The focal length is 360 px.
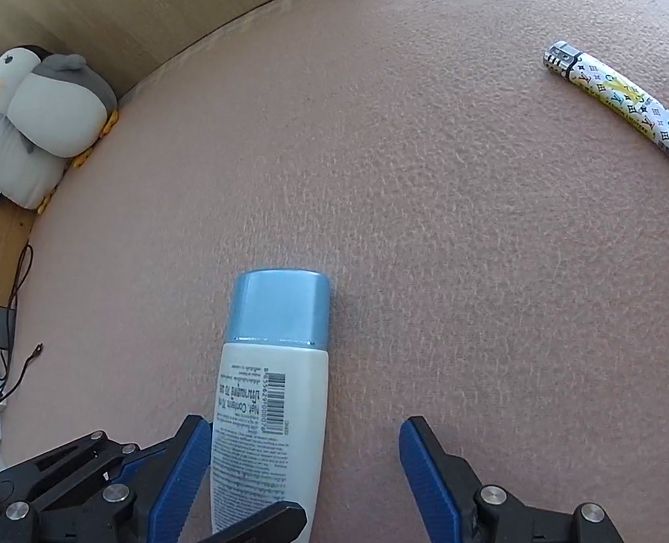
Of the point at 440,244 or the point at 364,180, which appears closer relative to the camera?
the point at 440,244

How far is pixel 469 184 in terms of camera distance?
0.463 ft

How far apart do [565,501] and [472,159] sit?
0.449 ft

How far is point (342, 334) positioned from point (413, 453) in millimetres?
59

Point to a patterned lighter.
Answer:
[621,103]

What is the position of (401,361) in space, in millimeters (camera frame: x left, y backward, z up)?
(-25, -131, -33)

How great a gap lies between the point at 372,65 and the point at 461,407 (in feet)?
0.62

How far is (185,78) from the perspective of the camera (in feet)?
1.05

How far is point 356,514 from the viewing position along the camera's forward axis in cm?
11.6

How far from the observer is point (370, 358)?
0.449 feet

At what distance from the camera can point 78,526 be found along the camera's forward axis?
5.0cm

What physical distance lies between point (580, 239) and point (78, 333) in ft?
1.17

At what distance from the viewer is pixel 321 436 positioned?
124 millimetres

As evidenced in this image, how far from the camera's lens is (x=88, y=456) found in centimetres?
12.6

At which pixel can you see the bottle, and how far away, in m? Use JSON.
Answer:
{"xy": [271, 420], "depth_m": 0.119}

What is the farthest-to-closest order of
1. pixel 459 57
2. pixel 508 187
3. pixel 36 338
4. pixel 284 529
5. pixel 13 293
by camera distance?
pixel 13 293 → pixel 36 338 → pixel 459 57 → pixel 508 187 → pixel 284 529

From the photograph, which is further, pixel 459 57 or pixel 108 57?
pixel 108 57

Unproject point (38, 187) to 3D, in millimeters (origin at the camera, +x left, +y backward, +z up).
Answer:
(464, -428, 159)

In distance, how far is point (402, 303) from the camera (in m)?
0.14
